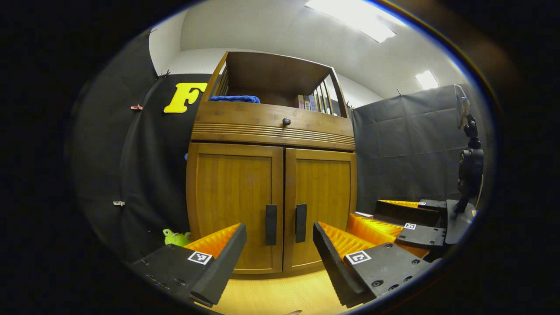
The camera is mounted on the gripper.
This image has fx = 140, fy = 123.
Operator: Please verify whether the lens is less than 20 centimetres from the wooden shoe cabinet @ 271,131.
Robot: nope
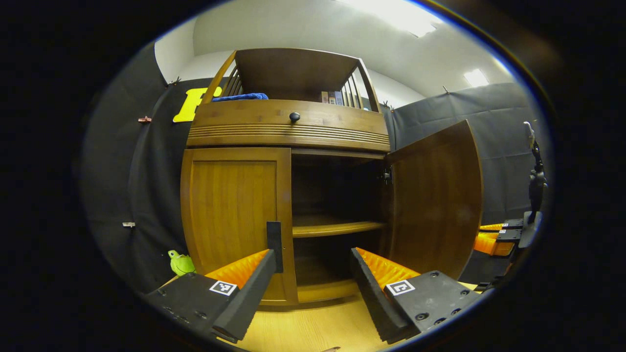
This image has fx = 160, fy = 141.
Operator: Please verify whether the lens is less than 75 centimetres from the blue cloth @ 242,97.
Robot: yep
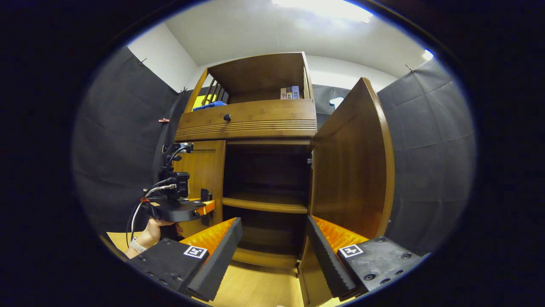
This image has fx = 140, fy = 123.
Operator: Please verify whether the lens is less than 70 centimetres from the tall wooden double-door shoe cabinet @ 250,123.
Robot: yep
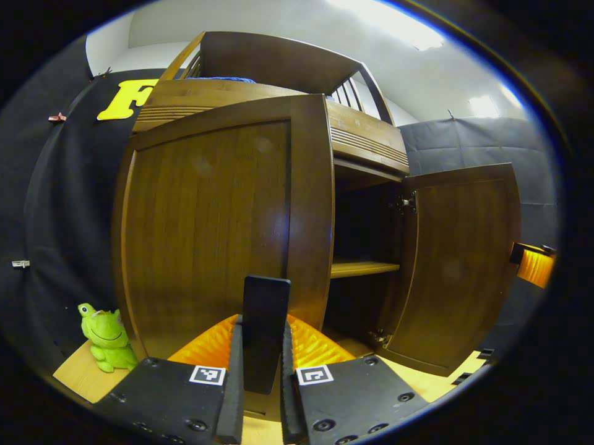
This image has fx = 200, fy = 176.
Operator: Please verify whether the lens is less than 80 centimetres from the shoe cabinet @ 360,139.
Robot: yep
